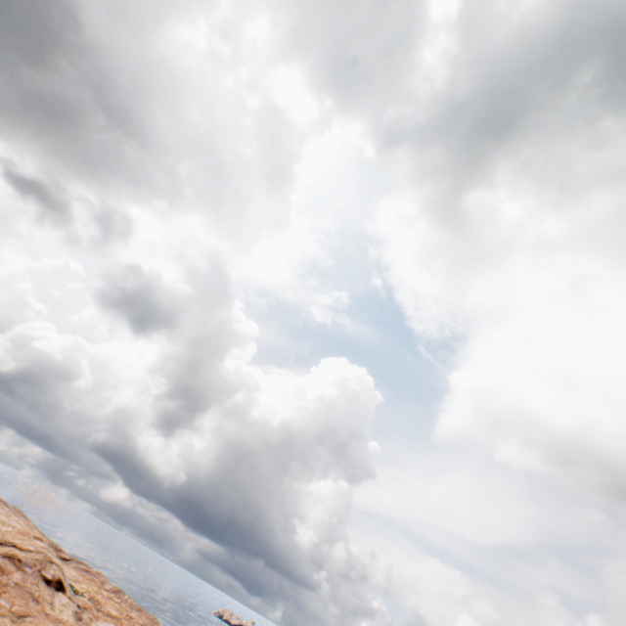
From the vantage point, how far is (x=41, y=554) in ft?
96.6

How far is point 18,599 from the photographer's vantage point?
24.3m

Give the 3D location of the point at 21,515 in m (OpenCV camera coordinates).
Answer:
(-42.73, 29.71, 45.81)

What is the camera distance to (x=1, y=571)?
2484cm

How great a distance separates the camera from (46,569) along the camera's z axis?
28.6 m

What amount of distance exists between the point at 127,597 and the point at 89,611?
12.2m

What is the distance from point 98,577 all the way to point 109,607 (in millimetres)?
7064

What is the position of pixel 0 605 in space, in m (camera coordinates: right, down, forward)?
(-22.53, 21.12, 22.56)

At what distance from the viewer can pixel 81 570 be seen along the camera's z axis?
4619 centimetres

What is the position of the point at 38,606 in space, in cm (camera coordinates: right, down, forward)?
(-2208, 2365, 2519)

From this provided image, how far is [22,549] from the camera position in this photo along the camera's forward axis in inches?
1113

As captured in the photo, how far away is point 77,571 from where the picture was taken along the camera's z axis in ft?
149

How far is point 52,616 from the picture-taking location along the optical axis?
83.4ft

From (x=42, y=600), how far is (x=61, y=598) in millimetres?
2839

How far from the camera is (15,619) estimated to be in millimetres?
22641

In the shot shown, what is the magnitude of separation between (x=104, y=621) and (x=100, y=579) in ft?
37.7
